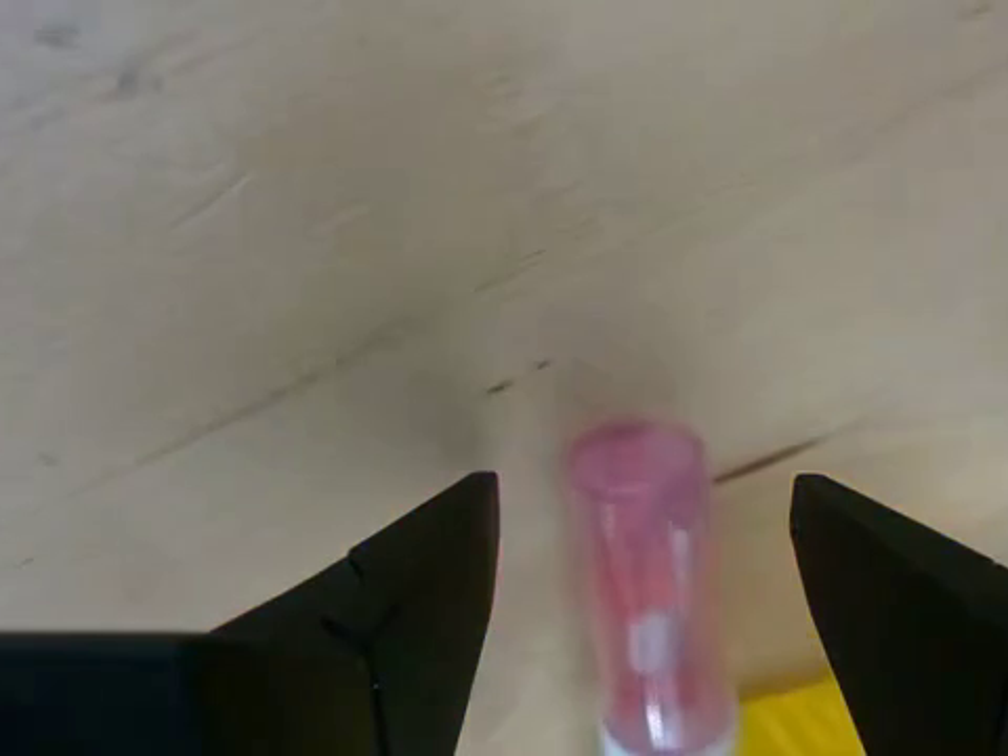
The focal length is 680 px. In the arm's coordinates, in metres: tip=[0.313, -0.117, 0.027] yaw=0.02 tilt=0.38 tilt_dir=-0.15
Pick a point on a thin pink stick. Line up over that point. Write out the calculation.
Thin pink stick: at (637, 565)
Going straight down, the gripper lands at: (583, 438)
Gap right in the image ≈ 0.008 m
Gap up in the image ≈ -0.028 m
Image right, in the arm's axes = (cos(yaw), sin(yaw)) = (cos(0.02), sin(0.02)) = (1.000, 0.020)
Image up, in the arm's axes = (-sin(yaw), cos(yaw)) = (-0.020, 1.000)
Move = gap right * image right + gap up * image up = 0.008 * (1.000, 0.020) + (-0.028) * (-0.020, 1.000) = (0.009, -0.028) m
Target = tip + move = (0.313, -0.117) + (0.009, -0.028) = (0.322, -0.145) m
Distance to move = sqrt(0.009^2 + (-0.028)^2) = 0.029 m
Lined up before the move (within 0.02 m)? 0.029 >= 0.02, so no
